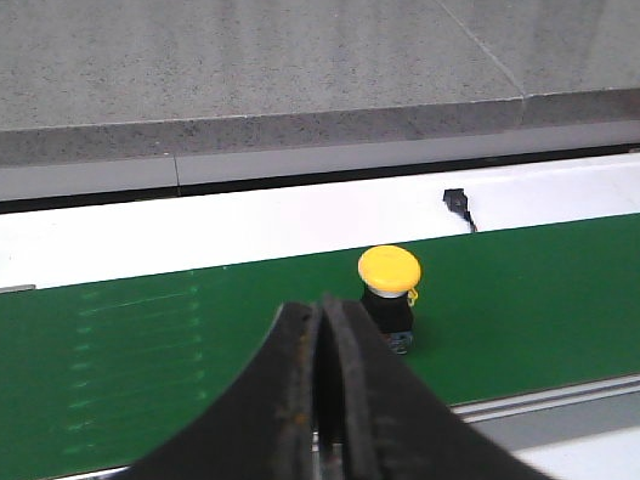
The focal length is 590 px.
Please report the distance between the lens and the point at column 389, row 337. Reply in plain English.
The z-distance from the camera to the point at column 389, row 337 is 39.3cm.
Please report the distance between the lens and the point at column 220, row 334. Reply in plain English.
The z-distance from the camera to the point at column 220, row 334 is 41.1cm.
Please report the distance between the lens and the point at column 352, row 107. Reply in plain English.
The z-distance from the camera to the point at column 352, row 107 is 59.8cm.
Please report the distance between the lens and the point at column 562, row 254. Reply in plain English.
The z-distance from the camera to the point at column 562, row 254 is 47.9cm.
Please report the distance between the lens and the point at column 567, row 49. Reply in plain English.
The z-distance from the camera to the point at column 567, row 49 is 72.0cm.
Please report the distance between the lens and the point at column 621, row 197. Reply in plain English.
The z-distance from the camera to the point at column 621, row 197 is 66.0cm.
